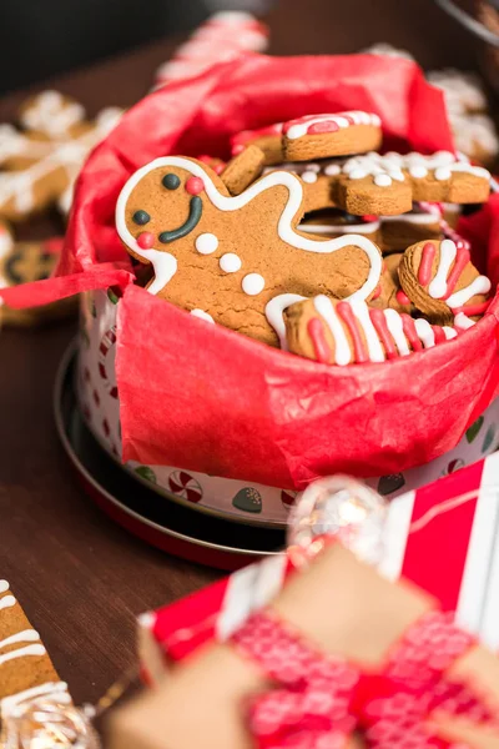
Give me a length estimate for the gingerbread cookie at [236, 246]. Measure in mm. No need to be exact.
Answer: Around 99 mm
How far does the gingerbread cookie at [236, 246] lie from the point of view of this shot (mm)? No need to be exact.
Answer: Around 538 mm
